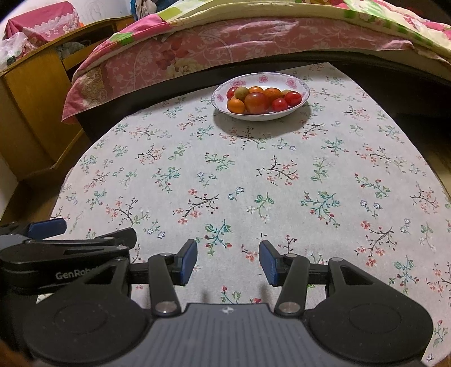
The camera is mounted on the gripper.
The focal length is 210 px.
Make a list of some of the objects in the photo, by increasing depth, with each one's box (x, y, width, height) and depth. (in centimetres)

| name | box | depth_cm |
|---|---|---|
| red tomato | [284, 91, 18, 16] | 31.2 |
| red tomato | [272, 98, 17, 14] | 31.5 |
| red tomato | [244, 92, 25, 22] | 31.6 |
| orange tomato | [263, 88, 19, 15] | 32.5 |
| orange tomato | [227, 97, 19, 17] | 32.6 |
| red tomato | [226, 86, 12, 14] | 36.7 |
| white floral bowl | [211, 72, 99, 49] | 38.0 |
| pink cloth | [62, 18, 352, 102] | 39.7 |

